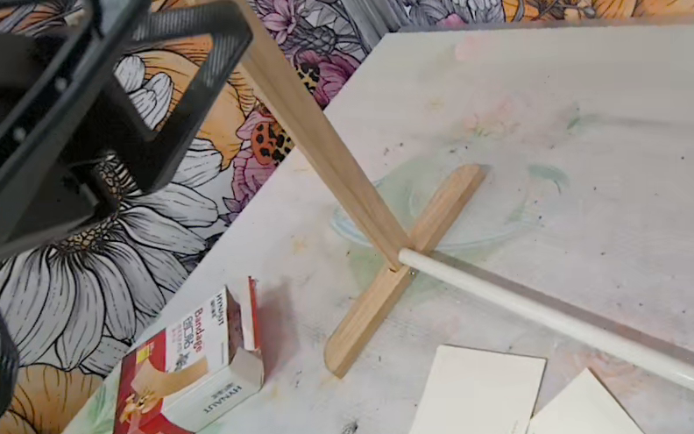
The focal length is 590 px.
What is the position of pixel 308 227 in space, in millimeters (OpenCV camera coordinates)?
(-37, 13, 672)

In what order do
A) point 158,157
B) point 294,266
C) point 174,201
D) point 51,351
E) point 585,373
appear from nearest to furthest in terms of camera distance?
point 158,157 < point 585,373 < point 294,266 < point 51,351 < point 174,201

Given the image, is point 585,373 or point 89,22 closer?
point 89,22

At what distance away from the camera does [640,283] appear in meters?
0.389

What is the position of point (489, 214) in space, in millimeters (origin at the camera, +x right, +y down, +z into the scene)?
(131, -1, 519)

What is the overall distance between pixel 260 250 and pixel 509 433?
38.9 cm

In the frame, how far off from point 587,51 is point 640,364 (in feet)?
1.156

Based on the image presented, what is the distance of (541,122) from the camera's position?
0.556m

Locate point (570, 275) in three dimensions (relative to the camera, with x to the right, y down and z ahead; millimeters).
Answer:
(173, 43, 429)

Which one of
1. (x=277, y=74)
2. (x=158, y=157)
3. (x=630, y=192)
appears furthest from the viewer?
(x=630, y=192)

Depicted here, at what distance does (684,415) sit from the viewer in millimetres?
319

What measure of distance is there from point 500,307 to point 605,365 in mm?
102

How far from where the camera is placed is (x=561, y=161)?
1.666ft

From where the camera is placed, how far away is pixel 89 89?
0.548ft

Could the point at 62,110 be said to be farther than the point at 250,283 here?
No

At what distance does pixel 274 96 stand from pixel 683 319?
30.7cm

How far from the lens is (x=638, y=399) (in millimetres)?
342

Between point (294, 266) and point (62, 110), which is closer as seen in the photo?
point (62, 110)

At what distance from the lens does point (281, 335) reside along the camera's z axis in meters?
0.583

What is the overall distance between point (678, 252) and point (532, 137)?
197 millimetres

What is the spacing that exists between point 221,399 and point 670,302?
38.9 cm

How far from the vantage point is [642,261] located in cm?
39.8

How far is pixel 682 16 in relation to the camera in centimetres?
54.1
